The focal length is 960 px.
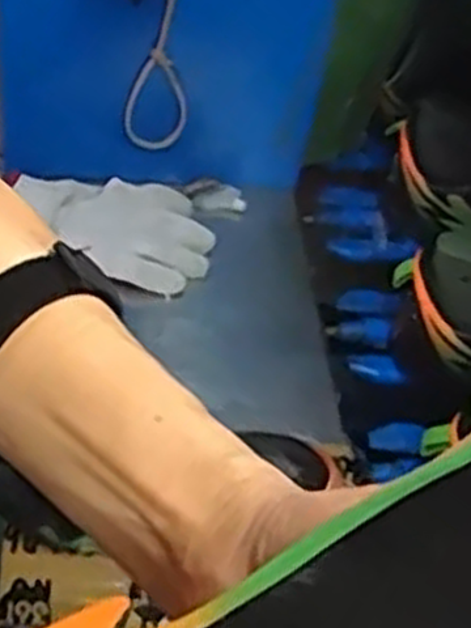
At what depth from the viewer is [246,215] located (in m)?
0.877

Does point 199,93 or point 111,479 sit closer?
point 111,479

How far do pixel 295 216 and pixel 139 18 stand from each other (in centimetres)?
24.7

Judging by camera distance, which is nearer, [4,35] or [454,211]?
[4,35]

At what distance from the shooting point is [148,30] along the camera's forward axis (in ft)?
2.519

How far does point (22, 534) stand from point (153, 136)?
14.71 inches

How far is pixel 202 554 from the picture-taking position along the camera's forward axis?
0.284 meters

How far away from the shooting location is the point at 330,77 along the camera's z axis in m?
0.896

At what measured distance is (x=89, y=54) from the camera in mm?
789

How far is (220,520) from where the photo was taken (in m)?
0.284

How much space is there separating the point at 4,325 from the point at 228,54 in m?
0.553

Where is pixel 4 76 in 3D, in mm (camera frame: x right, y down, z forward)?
(-200, -205, 800)

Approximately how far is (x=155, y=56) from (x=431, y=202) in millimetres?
283

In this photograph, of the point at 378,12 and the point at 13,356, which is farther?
the point at 378,12

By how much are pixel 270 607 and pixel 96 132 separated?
651 mm

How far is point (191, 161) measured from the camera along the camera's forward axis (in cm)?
89.3

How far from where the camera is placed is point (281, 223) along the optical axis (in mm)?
887

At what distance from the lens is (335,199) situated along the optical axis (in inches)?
37.62

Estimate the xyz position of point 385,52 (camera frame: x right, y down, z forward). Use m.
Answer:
(0.139, -0.240, 0.878)

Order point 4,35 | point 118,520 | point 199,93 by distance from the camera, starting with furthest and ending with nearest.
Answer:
point 199,93, point 4,35, point 118,520

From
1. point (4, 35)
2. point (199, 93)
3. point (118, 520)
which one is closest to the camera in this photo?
point (118, 520)

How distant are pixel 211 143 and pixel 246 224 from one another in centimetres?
8.5

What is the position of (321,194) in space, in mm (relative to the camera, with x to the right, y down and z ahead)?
(84, -119, 955)
